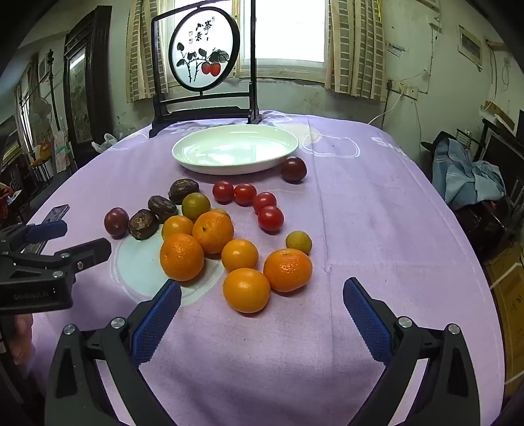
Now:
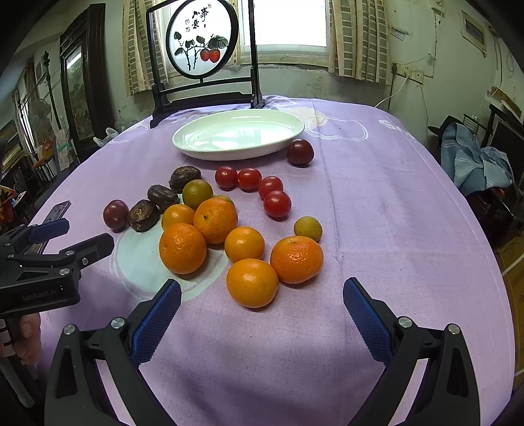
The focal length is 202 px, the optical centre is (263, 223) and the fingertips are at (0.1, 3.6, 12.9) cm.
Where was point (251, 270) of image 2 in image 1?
[246, 279]
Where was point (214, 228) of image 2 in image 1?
[212, 239]
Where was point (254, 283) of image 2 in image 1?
[249, 290]
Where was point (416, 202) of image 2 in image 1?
[404, 217]
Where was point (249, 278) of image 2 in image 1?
[244, 285]
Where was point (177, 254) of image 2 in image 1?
[177, 261]
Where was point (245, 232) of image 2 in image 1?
[241, 243]
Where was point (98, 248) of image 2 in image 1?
[95, 252]
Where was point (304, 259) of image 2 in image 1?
[294, 269]
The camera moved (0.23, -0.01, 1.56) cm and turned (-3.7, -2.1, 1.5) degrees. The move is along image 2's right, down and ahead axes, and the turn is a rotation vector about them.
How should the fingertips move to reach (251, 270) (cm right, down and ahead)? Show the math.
Same point in image 1: (246, 279)
Lens distortion: small
Corrected for the turn = (246, 279) rotated by (3.7, 2.1, -1.5) degrees = (255, 265)
Shift in y = 265 − 270 = -5 px, too small to triangulate
Estimated depth ≈ 14.1 cm
Right of the camera = (x − centre x) × depth ÷ focal length = (251 − 263) × 14.1 ÷ 202 = -0.8 cm
Down from the camera = (y − centre y) × depth ÷ focal length = (270 − 223) × 14.1 ÷ 202 = 3.3 cm
Offset = (right, down, depth) − fingertips = (-0.8, 3.3, 14.1) − (0.1, 3.6, 12.9) = (-0.9, -0.3, 1.2) cm
Is that point where the fingertips would close? maybe
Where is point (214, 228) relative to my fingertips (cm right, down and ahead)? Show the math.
Same point in image 1: (212, 239)
Lens distortion: small
Corrected for the turn = (212, 239) rotated by (3.7, 2.1, -1.5) degrees = (220, 227)
Shift in x = 220 − 214 = 6 px, too small to triangulate
Estimated depth ≈ 17.9 cm
Right of the camera = (x − centre x) × depth ÷ focal length = (214 − 263) × 17.9 ÷ 202 = -4.3 cm
Down from the camera = (y − centre y) × depth ÷ focal length = (228 − 223) × 17.9 ÷ 202 = 0.4 cm
Offset = (right, down, depth) − fingertips = (-4.3, 0.4, 17.9) − (0.1, 3.6, 12.9) = (-4.4, -3.2, 5.0) cm
Is that point where the fingertips would close? no
